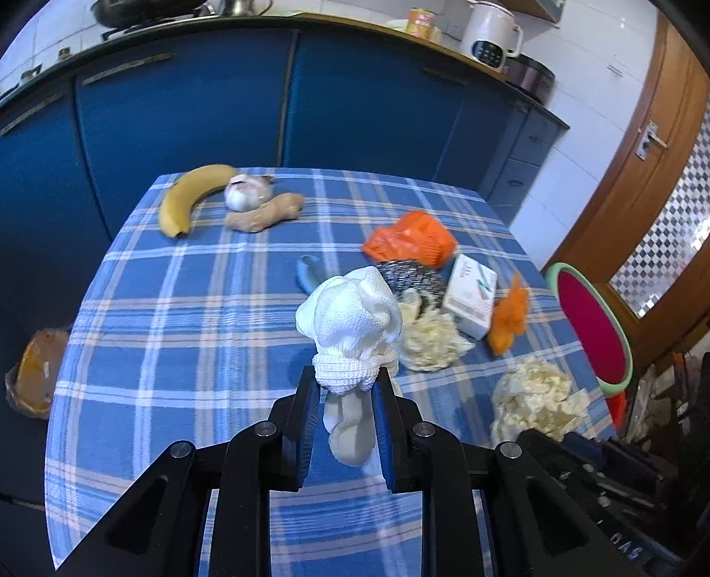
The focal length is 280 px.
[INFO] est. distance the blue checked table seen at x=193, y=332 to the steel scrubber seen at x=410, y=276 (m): 0.177
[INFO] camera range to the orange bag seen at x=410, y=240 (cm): 26.0
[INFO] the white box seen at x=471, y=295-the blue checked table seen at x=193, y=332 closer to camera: blue checked table
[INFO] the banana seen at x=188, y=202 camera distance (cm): 27.0
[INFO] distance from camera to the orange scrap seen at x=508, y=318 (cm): 21.2
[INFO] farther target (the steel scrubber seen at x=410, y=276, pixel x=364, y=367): steel scrubber seen at x=410, y=276
